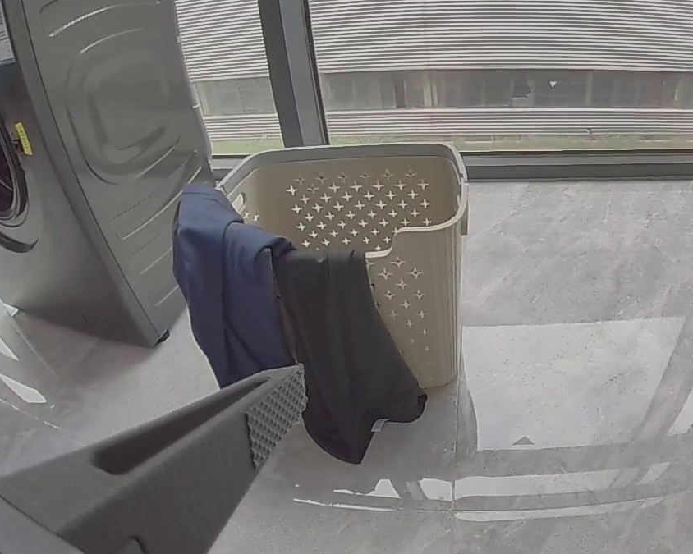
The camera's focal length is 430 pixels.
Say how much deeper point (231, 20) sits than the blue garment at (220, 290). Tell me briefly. Estimated 59.2cm.
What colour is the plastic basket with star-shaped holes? Beige or cream
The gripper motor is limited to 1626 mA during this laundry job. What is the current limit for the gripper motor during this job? 1626 mA
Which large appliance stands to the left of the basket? A washing machine stands to the left of the basket.
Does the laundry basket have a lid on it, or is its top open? Its top is open
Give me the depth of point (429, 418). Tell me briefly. About 70.9cm.
